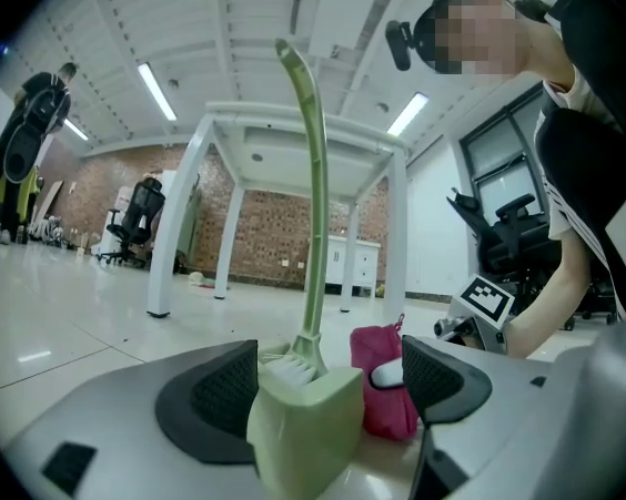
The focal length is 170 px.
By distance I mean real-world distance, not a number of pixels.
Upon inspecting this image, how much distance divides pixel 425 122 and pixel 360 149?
9.638 ft

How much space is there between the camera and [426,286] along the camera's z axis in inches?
88.75

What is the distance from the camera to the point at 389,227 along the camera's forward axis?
1.816ft

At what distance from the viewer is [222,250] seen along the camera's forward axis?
904 mm

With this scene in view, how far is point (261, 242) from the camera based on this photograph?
262.0 centimetres

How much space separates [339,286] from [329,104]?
291.3 centimetres

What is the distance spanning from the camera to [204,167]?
2.674 meters

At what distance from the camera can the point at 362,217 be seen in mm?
2968

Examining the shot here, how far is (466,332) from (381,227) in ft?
10.245

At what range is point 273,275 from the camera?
255.5cm

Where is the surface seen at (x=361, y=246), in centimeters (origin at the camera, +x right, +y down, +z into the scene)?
(69.3, -5.1, 234.7)

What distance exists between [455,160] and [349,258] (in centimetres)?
249.6

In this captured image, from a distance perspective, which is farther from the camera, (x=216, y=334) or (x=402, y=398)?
(x=216, y=334)

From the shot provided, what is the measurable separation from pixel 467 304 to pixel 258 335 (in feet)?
1.590

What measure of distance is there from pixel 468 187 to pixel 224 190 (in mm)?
3855

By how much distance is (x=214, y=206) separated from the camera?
260.0 centimetres

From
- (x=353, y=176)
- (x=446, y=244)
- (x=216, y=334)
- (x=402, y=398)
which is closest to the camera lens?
(x=402, y=398)

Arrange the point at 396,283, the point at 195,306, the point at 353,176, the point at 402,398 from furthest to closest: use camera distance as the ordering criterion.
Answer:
1. the point at 353,176
2. the point at 195,306
3. the point at 396,283
4. the point at 402,398

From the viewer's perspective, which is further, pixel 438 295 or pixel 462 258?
pixel 438 295

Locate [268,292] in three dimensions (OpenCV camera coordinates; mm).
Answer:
(-452, 418, 1629)

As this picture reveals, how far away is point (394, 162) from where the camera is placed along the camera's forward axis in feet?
1.861

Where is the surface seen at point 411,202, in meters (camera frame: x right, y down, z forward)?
(1.908, -0.962, 2.926)

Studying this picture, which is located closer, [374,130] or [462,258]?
[374,130]
